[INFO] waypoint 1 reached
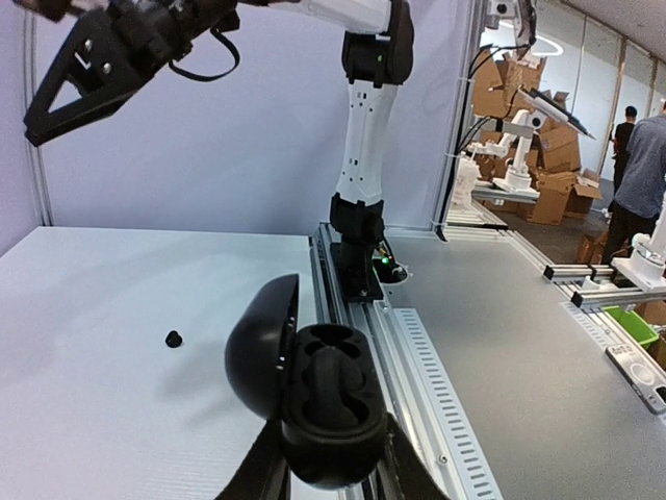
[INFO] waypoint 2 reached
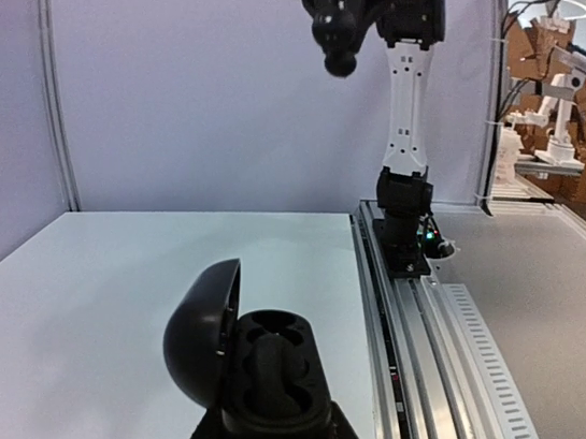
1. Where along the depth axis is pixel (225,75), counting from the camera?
72.4 cm
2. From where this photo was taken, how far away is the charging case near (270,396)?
6.8 cm
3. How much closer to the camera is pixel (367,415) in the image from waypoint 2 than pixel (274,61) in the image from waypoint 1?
34.9 cm
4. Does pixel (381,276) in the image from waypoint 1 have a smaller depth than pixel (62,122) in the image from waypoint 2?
yes
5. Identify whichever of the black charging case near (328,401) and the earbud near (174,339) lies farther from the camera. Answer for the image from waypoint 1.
the earbud
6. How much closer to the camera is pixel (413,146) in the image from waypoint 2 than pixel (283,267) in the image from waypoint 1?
15.4 cm
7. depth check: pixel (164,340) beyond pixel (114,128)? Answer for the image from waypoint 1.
no
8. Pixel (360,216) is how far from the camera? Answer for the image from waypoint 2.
76.4 cm
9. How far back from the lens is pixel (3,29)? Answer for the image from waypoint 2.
54.2 cm
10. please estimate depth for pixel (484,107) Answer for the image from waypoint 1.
312.8 cm
